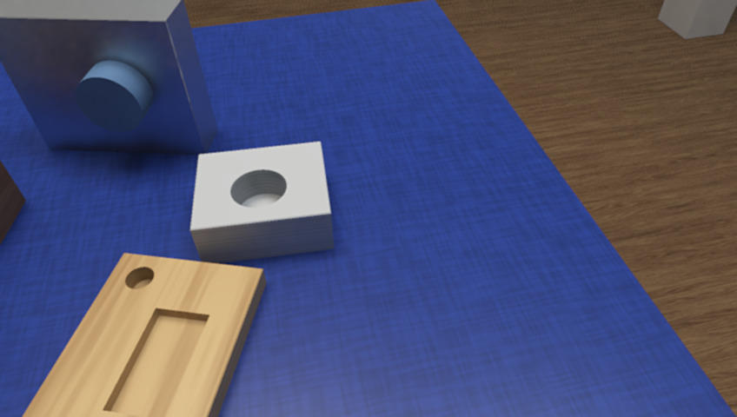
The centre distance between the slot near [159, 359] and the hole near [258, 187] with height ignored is 3 in.
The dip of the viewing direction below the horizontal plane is 45 degrees.
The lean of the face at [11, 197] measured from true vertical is 0 degrees.
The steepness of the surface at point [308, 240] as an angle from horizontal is 90 degrees.
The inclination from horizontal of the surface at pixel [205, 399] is 0 degrees.
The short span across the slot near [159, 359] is 1 in.
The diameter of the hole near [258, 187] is 1 in.
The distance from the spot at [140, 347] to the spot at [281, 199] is 3 in.
